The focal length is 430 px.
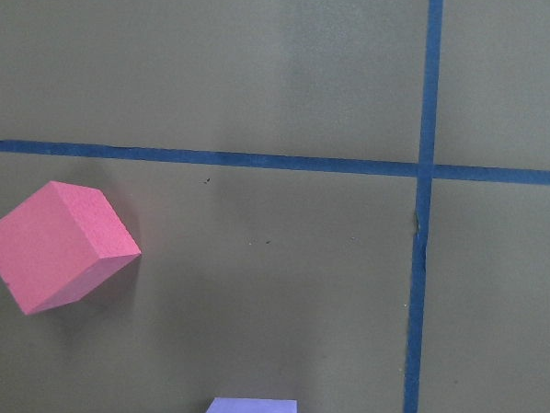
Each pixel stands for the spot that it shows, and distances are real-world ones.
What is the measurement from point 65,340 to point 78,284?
72 millimetres

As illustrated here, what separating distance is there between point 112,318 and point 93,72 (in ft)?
0.631

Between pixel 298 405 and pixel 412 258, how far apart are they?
13.4cm

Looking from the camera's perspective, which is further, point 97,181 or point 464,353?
point 97,181

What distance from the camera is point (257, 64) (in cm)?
32.2

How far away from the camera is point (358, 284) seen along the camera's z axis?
0.307 metres

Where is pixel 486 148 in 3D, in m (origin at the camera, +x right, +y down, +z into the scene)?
(0.151, -0.041, 0.302)

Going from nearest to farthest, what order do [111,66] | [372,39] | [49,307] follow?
[49,307] < [372,39] < [111,66]

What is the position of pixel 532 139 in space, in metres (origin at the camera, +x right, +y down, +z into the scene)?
(0.183, -0.048, 0.299)

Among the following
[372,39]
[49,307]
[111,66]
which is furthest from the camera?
[111,66]

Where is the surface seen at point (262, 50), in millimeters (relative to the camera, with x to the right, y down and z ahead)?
(-9, -119, 322)

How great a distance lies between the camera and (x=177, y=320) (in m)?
0.320

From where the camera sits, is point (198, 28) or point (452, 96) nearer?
point (452, 96)

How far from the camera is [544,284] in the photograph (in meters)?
0.294

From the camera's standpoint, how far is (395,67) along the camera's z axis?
31.1 cm

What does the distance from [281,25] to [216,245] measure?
0.568 feet

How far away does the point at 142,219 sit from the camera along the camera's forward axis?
327 mm

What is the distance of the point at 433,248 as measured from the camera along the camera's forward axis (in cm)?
30.3

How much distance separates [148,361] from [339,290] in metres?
0.153

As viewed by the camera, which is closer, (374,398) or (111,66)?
(374,398)

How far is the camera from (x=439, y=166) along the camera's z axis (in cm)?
30.5

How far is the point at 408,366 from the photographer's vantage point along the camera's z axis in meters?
0.301

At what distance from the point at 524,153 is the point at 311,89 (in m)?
0.159
